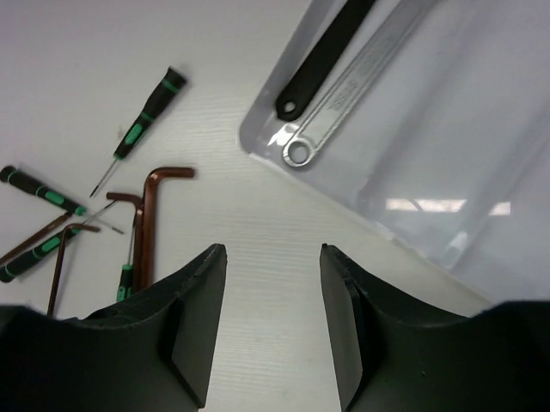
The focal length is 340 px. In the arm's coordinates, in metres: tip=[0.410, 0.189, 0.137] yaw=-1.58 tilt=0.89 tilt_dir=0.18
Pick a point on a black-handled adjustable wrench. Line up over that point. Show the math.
Black-handled adjustable wrench: at (322, 56)
Where the gripper would land: (311, 232)
Gap right in the image ~ 0.012 m
Gap up in the image ~ 0.139 m
Image right, in the arm's axes = (cos(yaw), sin(yaw)) = (cos(-1.58), sin(-1.58)) = (-0.009, -1.000)
Image up, in the arm's axes = (-sin(yaw), cos(yaw)) = (1.000, -0.009)
Move = gap right * image right + gap up * image up = 0.012 * (-0.009, -1.000) + 0.139 * (1.000, -0.009) = (0.139, -0.013) m
Goal = tip + move = (0.410, 0.189) + (0.139, -0.013) = (0.549, 0.176) m
Distance to move = sqrt(0.139**2 + (-0.013)**2) = 0.140 m
Lined up before moving (within 0.02 m)? 0.140 >= 0.02, so no
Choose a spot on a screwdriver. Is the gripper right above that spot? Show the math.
Screwdriver: at (146, 120)
Where the gripper would land: (311, 232)
Gap right in the image ~ -0.144 m
Gap up in the image ~ 0.099 m
Image right, in the arm's axes = (cos(yaw), sin(yaw)) = (cos(-1.58), sin(-1.58)) = (-0.009, -1.000)
Image up, in the arm's axes = (-sin(yaw), cos(yaw)) = (1.000, -0.009)
Move = gap right * image right + gap up * image up = -0.144 * (-0.009, -1.000) + 0.099 * (1.000, -0.009) = (0.100, 0.143) m
Goal = tip + move = (0.410, 0.189) + (0.100, 0.143) = (0.510, 0.332) m
Distance to move = sqrt(0.100**2 + 0.143**2) = 0.174 m
Lined up (within 0.02 m)? 0.174 >= 0.02, so no
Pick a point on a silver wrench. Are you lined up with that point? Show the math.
Silver wrench: at (344, 103)
Where the gripper would land: (311, 232)
Gap right in the image ~ 0.027 m
Gap up in the image ~ 0.101 m
Image right, in the arm's axes = (cos(yaw), sin(yaw)) = (cos(-1.58), sin(-1.58)) = (-0.009, -1.000)
Image up, in the arm's axes = (-sin(yaw), cos(yaw)) = (1.000, -0.009)
Move = gap right * image right + gap up * image up = 0.027 * (-0.009, -1.000) + 0.101 * (1.000, -0.009) = (0.101, -0.028) m
Goal = tip + move = (0.410, 0.189) + (0.101, -0.028) = (0.511, 0.161) m
Distance to move = sqrt(0.101**2 + (-0.028)**2) = 0.105 m
Lined up (within 0.02 m)? 0.105 >= 0.02, so no
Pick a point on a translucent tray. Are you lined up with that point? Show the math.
Translucent tray: at (447, 129)
Where the gripper would land: (311, 232)
Gap right in the image ~ 0.102 m
Gap up in the image ~ 0.078 m
Image right, in the arm's axes = (cos(yaw), sin(yaw)) = (cos(-1.58), sin(-1.58)) = (-0.009, -1.000)
Image up, in the arm's axes = (-sin(yaw), cos(yaw)) = (1.000, -0.009)
Move = gap right * image right + gap up * image up = 0.102 * (-0.009, -1.000) + 0.078 * (1.000, -0.009) = (0.077, -0.103) m
Goal = tip + move = (0.410, 0.189) + (0.077, -0.103) = (0.487, 0.086) m
Distance to move = sqrt(0.077**2 + (-0.103)**2) = 0.129 m
Lined up (within 0.02 m)? 0.129 >= 0.02, so no
